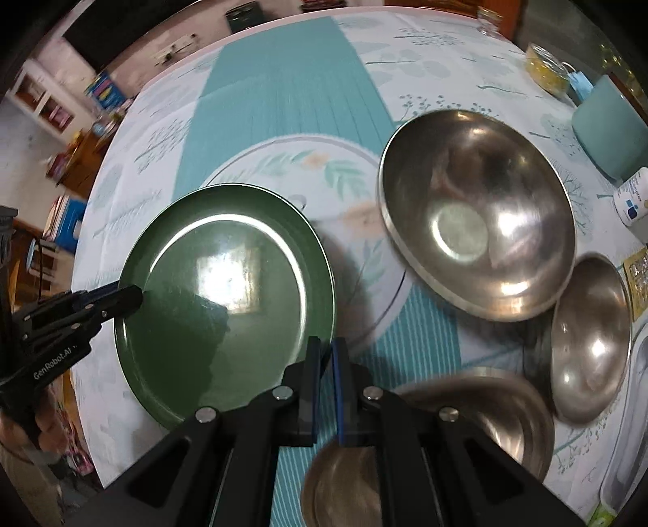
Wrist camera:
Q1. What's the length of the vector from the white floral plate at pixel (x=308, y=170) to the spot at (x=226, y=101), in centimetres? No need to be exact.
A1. My estimate is 19 cm.

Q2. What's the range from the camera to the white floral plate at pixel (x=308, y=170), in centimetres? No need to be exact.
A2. Roughly 19 cm from the viewpoint.

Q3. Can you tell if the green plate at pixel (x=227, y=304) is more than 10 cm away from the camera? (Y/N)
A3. Y

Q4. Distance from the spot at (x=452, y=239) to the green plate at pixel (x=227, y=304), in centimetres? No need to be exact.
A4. Looks like 15 cm.

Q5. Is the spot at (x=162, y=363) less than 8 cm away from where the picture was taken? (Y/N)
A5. N

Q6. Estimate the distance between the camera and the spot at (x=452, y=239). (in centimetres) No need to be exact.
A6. Maybe 13 cm.

